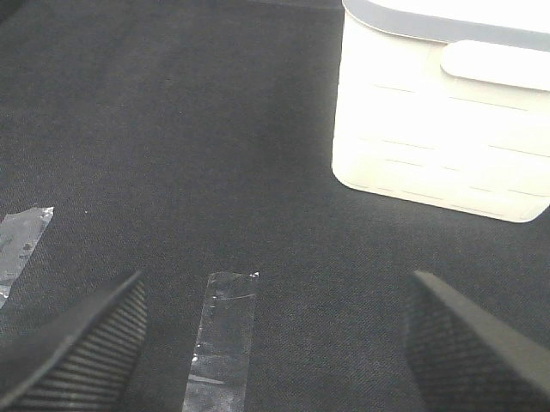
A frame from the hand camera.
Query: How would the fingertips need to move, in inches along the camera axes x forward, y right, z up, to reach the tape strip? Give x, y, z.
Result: (9.0, -1.6, -3.4)
